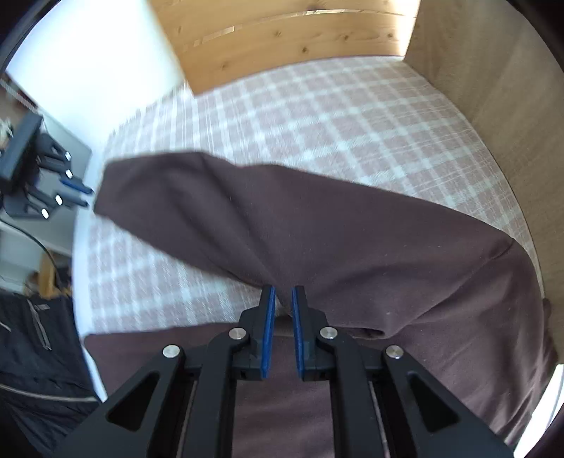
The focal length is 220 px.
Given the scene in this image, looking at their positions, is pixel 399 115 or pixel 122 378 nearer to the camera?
pixel 122 378

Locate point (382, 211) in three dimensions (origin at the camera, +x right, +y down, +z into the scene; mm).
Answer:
(80, -19, 161)

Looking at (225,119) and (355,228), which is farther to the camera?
(225,119)

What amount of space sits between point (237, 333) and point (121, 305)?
9.95 inches

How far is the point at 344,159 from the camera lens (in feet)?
0.740

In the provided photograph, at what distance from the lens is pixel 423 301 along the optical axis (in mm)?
129

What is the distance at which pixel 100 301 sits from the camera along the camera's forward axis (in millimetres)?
231

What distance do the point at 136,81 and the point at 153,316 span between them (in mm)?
448

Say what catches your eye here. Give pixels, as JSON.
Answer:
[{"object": "sleeve", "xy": [282, 218]}]

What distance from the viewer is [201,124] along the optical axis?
0.289m

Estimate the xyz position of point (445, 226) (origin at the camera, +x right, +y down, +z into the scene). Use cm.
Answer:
(14.5, -0.8, 15.4)

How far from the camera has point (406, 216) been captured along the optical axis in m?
0.157

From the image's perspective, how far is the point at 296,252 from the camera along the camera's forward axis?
155 millimetres

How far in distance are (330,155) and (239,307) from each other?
0.618 ft

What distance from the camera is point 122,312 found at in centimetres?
21.9

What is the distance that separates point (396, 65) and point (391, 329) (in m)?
0.426

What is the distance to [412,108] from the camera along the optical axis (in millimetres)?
231

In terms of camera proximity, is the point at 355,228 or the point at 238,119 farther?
the point at 238,119
